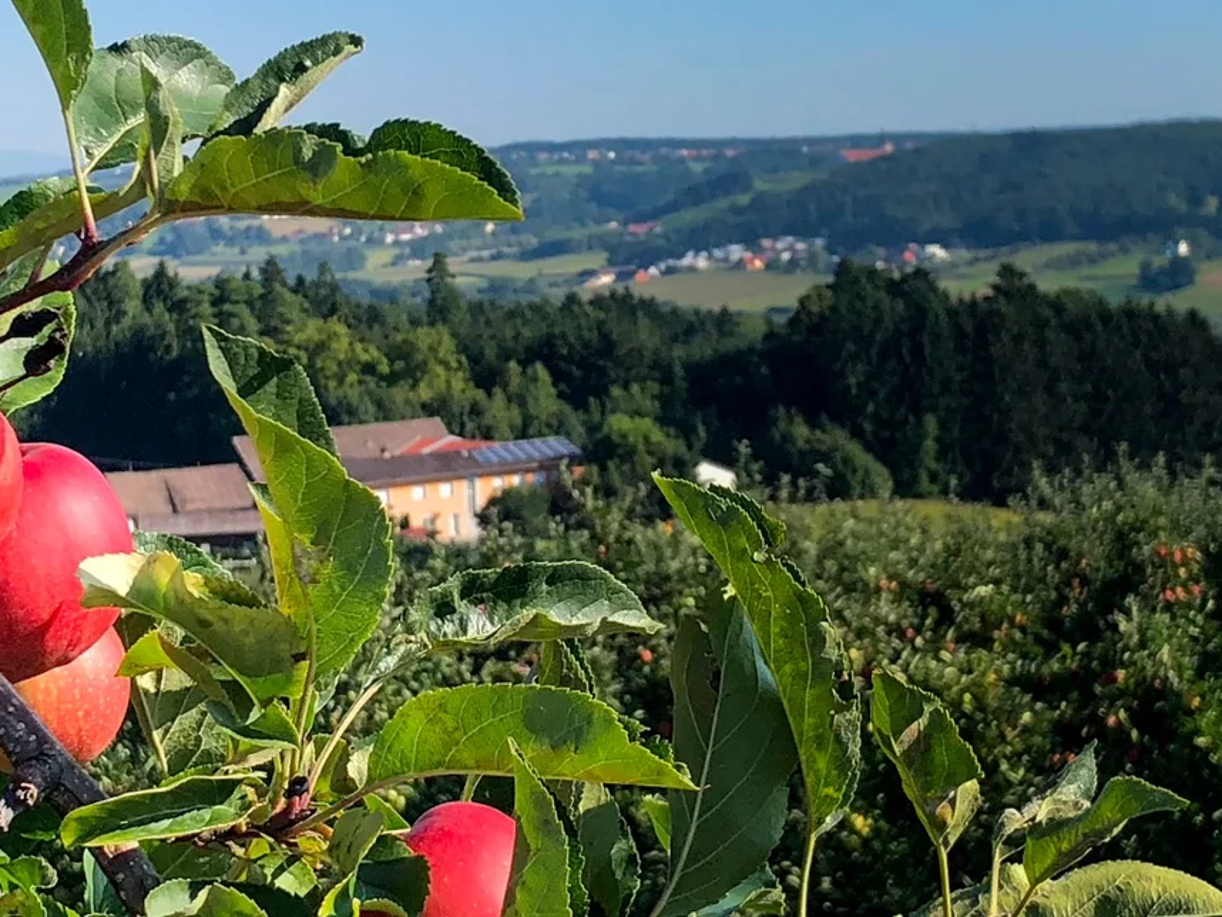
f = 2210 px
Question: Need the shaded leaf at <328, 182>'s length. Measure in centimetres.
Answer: 9.2

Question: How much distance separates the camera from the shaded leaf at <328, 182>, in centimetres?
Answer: 60.3

